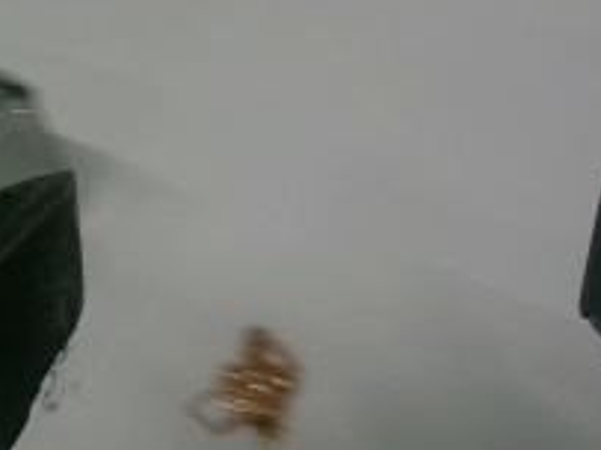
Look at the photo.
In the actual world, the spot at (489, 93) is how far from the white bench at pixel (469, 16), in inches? About 2 inches.
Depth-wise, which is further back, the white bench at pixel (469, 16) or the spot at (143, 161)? The more distant is the white bench at pixel (469, 16).
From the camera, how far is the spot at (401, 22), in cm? About 26 centimetres from the camera.
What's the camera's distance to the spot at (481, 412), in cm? 16 centimetres, roughly.
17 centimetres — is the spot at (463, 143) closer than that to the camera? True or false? false
